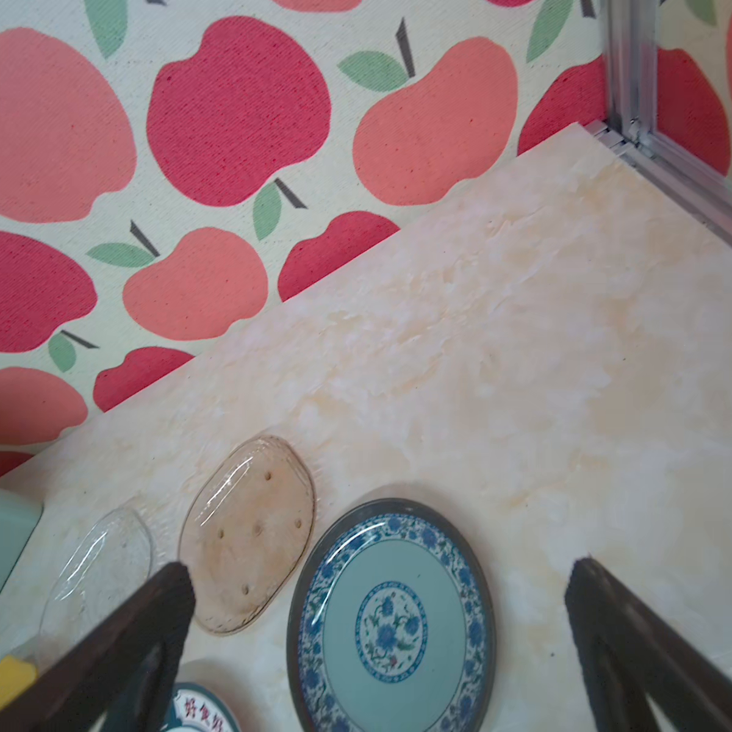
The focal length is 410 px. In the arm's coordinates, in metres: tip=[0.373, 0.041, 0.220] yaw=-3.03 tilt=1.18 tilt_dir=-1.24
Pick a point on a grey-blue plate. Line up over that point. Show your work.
Grey-blue plate: pixel (391, 621)
Going straight down, the gripper lands at: (538, 644)
Error right in the picture ≈ -0.095 m
Error up in the picture ≈ 0.016 m
Picture right, in the arm's axes = (cos(yaw), sin(yaw)) = (cos(-3.03), sin(-3.03)) = (-0.994, -0.111)
Picture up, in the arm's axes = (-sin(yaw), cos(yaw)) = (0.111, -0.994)
Move = error right * picture right + error up * picture up = -0.095 * (-0.994, -0.111) + 0.016 * (0.111, -0.994) = (0.096, -0.005) m
Goal = tip + move = (0.373, 0.041) + (0.096, -0.005) = (0.469, 0.036) m
Length of the move = sqrt(0.096^2 + (-0.005)^2) = 0.096 m
Already lined up (within 0.02 m)? 0.096 >= 0.02, so no
